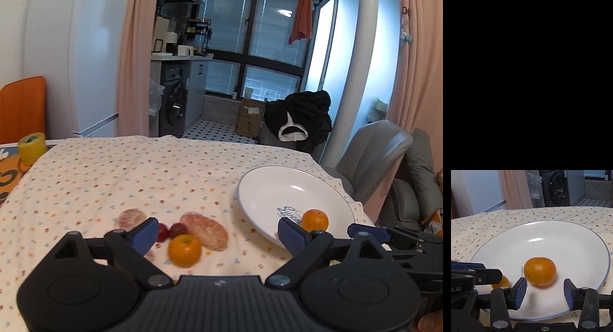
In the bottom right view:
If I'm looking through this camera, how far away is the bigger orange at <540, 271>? about 0.163 m
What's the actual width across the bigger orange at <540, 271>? about 0.039 m
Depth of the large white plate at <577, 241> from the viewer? about 0.245 m
